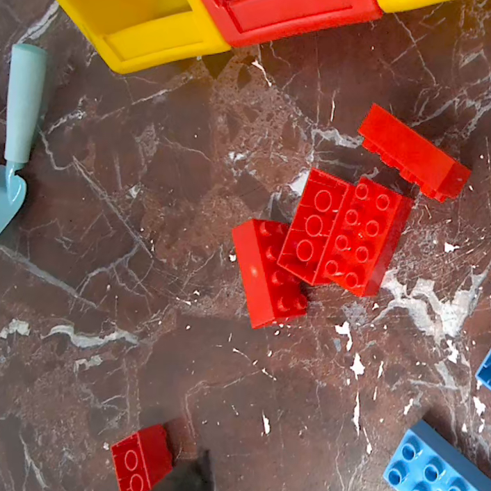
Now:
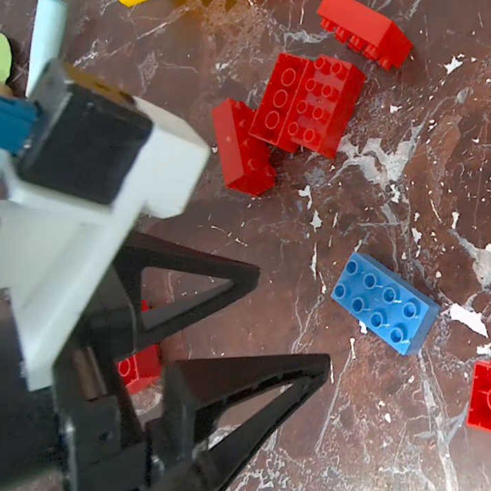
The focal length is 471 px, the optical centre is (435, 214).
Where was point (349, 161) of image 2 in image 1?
[395, 301]
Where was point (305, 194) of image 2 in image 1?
[343, 332]
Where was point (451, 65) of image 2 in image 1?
out of view
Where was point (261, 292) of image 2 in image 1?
[295, 438]
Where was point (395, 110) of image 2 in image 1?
[451, 250]
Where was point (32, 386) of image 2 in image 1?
out of view
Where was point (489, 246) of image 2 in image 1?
out of view
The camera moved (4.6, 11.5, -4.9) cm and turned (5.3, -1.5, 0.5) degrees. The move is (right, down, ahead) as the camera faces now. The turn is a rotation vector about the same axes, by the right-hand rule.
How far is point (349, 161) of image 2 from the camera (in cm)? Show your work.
Same point in image 1: (395, 301)
Lens distortion: small, but non-square pixels can throw off triangulation
Estimated depth ≈ 34.1 cm
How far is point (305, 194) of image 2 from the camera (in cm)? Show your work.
Same point in image 1: (343, 332)
Lens distortion: small, but non-square pixels can throw off triangulation
Estimated depth ≈ 35.1 cm
